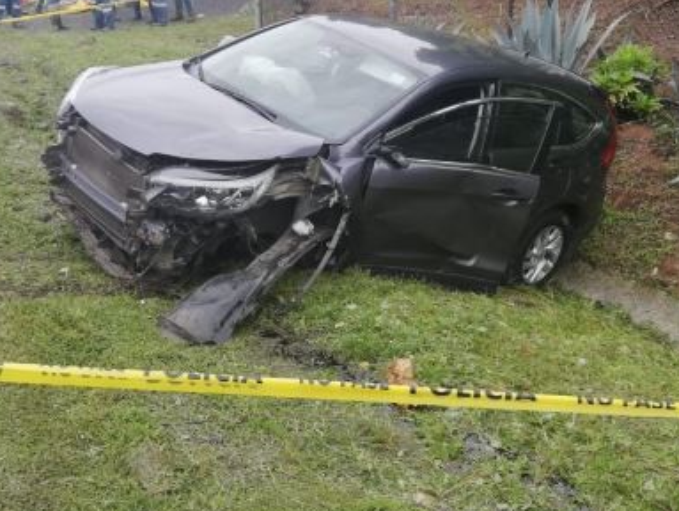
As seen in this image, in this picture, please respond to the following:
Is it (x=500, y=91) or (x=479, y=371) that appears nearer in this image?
(x=479, y=371)

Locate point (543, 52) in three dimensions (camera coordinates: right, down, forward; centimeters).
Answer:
(176, -175, 805)

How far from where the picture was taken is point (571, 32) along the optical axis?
8039 mm

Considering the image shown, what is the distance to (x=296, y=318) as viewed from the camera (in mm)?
4786

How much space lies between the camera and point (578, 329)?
510cm

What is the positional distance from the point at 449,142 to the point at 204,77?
5.37 ft

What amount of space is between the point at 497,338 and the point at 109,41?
9.93 m

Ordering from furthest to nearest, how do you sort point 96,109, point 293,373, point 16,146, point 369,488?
point 16,146 → point 96,109 → point 293,373 → point 369,488

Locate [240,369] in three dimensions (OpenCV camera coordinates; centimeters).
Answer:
(-45, 52, 421)

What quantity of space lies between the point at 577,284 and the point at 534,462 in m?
2.37

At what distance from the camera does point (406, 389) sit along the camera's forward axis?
2905mm

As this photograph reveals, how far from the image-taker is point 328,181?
4.75 meters

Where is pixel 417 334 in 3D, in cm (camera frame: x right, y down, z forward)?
(39, 40, 467)

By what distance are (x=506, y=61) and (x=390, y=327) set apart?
1931mm

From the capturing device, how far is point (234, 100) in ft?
17.5

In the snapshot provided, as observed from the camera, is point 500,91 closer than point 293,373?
No

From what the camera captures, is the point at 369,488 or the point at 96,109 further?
the point at 96,109

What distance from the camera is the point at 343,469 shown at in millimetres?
3604

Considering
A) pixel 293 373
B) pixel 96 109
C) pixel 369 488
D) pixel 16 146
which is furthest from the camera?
pixel 16 146

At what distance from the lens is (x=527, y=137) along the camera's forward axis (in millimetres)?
5528

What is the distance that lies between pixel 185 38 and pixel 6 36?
2.72 meters

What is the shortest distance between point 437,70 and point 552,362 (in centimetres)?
175

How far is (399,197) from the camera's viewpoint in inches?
197
